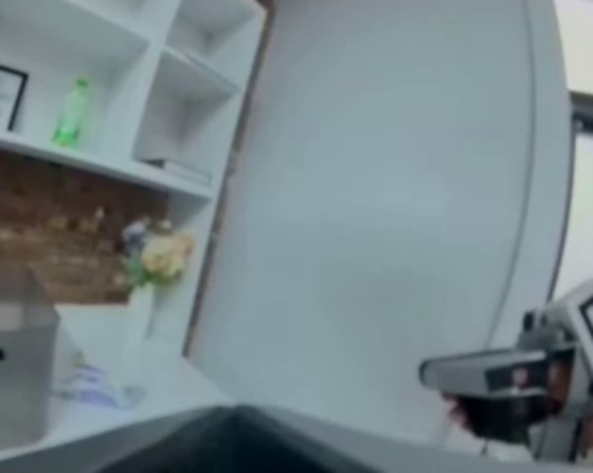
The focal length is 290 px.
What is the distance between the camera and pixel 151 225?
972mm

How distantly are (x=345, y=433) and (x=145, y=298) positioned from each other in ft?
2.789

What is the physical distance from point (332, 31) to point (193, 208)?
935mm

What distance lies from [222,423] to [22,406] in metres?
0.453

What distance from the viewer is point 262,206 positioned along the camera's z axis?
1157mm

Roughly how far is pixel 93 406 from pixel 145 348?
1.077 ft

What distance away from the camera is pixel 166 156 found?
90.6 cm

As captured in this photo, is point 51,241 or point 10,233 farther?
point 51,241

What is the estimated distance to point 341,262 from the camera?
37.35 inches

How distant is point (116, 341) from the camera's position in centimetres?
73.1

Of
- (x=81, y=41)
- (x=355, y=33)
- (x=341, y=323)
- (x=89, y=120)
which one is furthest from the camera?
(x=355, y=33)

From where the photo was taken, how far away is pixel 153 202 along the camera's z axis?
0.959 meters

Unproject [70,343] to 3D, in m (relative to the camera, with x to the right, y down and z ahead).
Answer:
(-0.621, 0.295, 0.616)

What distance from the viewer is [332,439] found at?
2.91 inches

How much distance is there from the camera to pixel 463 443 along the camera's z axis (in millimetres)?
633

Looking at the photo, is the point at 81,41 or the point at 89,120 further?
the point at 89,120

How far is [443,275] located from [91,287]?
1.094 meters

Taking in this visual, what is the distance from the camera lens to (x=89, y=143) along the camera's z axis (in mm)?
684

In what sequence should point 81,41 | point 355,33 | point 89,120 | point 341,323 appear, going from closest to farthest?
point 81,41
point 89,120
point 341,323
point 355,33

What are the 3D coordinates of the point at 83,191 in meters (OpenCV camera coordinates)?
(-0.649, -0.157, 0.746)

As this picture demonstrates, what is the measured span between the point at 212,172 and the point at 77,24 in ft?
1.702

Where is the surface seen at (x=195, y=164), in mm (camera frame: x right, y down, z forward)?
(-308, -232, 860)

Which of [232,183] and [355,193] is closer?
[355,193]
